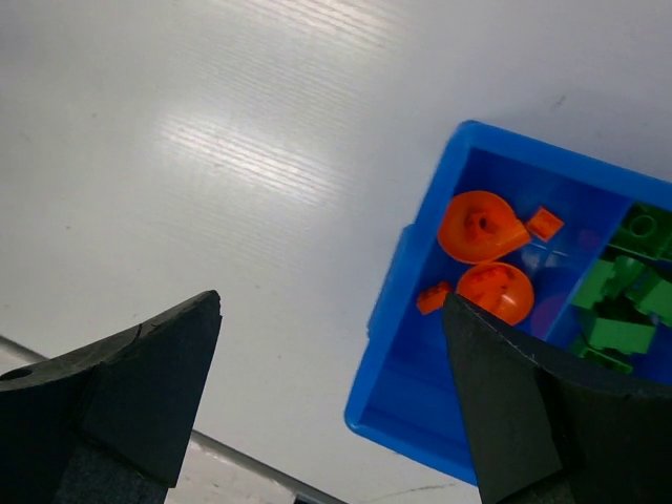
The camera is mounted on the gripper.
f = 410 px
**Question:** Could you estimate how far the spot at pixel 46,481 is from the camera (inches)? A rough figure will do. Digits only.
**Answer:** 3

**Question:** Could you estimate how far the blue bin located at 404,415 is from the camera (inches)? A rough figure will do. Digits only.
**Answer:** 11

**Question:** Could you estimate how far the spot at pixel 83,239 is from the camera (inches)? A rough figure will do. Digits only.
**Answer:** 14

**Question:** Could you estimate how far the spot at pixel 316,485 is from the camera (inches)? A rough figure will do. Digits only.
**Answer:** 16

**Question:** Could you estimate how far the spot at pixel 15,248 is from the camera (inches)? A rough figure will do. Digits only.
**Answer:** 15

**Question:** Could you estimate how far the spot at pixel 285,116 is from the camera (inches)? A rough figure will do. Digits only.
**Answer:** 11

